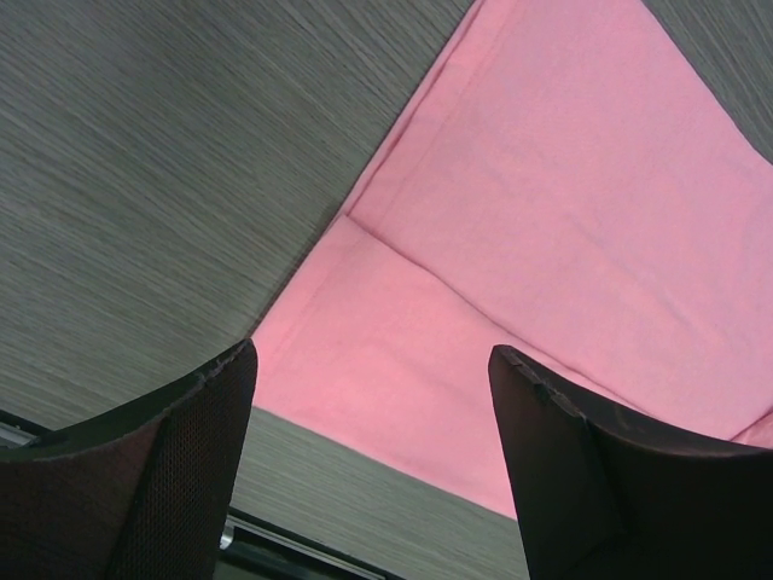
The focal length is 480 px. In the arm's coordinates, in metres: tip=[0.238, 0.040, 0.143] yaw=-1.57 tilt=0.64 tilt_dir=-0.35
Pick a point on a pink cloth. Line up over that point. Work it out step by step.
Pink cloth: pixel (562, 204)
Where the gripper would land: (322, 264)
Error right in the image ≈ 0.151 m
Error up in the image ≈ 0.030 m
Image right, in the arm's axes = (cos(yaw), sin(yaw)) = (cos(-1.57), sin(-1.57)) = (0.001, -1.000)
Image up, in the arm's axes = (-sin(yaw), cos(yaw)) = (1.000, 0.001)
Move = error right * image right + error up * image up = 0.151 * (0.001, -1.000) + 0.030 * (1.000, 0.001) = (0.030, -0.151) m
Target = tip + move = (0.238, 0.040) + (0.030, -0.151) = (0.268, -0.111) m
Distance to move = sqrt(0.030^2 + (-0.151)^2) = 0.154 m
Lined up before moving (within 0.02 m)? 0.154 >= 0.02, so no
